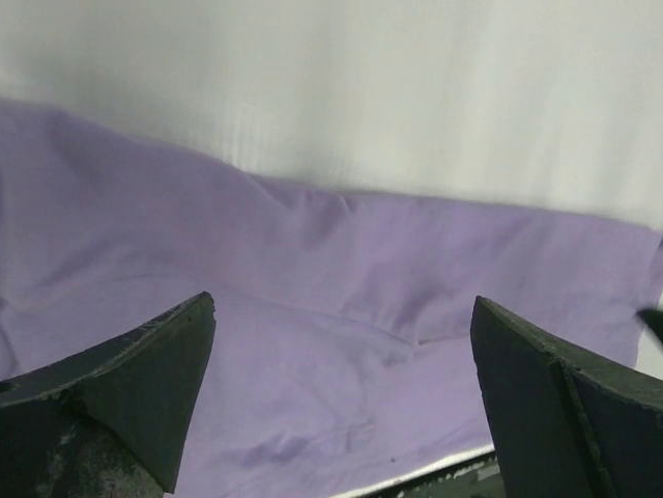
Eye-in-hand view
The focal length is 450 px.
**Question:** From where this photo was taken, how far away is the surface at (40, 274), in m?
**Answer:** 0.194m

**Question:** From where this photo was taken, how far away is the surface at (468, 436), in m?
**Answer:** 0.406m

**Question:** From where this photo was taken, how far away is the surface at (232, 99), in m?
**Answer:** 0.219m

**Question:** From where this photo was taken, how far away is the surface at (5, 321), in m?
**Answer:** 0.193m

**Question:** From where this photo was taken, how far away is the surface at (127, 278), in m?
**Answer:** 0.212m

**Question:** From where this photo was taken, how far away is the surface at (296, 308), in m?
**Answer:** 0.266m

